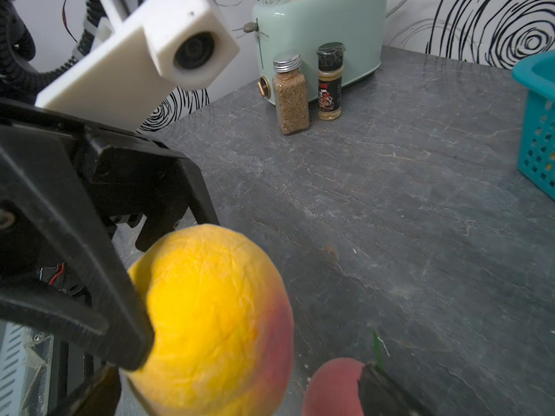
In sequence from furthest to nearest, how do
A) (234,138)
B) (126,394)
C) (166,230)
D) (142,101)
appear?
(234,138), (126,394), (166,230), (142,101)

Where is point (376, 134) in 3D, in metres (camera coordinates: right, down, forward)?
(0.151, -0.108, 0.421)

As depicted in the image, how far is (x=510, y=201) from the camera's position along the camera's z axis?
313 millimetres

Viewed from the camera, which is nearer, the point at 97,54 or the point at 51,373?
the point at 97,54

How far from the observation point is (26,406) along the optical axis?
0.22m

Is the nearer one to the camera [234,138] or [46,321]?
[46,321]

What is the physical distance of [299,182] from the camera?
379mm

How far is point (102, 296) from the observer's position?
0.07 m

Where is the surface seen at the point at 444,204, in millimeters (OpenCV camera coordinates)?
(188, -4, 321)

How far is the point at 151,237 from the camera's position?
151 millimetres

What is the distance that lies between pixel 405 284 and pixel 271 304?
220mm

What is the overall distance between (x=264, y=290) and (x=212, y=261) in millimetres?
21

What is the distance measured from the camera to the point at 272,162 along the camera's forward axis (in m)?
0.42

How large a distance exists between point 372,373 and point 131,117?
0.484 feet

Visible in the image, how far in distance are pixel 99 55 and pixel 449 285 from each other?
0.31 metres

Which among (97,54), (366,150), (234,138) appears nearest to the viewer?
(97,54)

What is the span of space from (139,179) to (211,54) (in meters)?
0.07

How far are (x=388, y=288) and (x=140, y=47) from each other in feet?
0.89

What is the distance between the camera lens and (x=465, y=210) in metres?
0.31

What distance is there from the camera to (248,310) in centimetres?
8.1

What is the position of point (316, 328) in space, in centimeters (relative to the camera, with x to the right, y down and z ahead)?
(3.5, 10.8, 24.8)

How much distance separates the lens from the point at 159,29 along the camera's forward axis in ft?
0.28

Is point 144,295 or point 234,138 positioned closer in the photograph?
point 144,295
